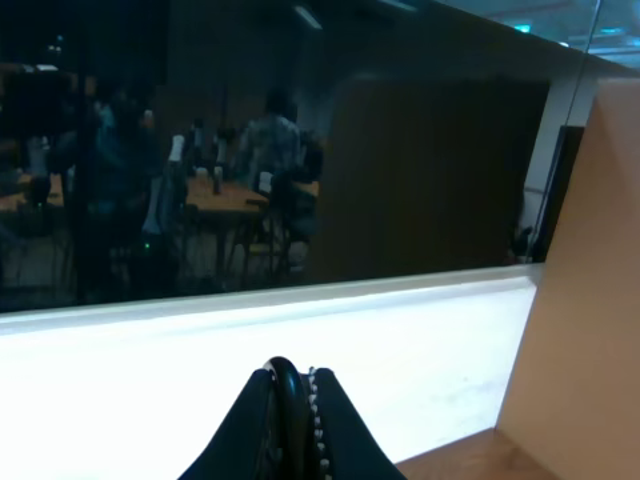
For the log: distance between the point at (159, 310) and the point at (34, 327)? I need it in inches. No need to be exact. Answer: 5 inches.
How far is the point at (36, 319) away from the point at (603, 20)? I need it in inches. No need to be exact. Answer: 43 inches.
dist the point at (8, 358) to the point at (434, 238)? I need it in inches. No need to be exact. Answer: 26 inches.
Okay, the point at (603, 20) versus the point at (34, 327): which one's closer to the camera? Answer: The point at (34, 327).
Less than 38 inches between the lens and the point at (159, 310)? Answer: Yep.
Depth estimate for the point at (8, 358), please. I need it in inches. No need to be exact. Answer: 17 inches.
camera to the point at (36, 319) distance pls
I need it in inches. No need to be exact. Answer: 18 inches.
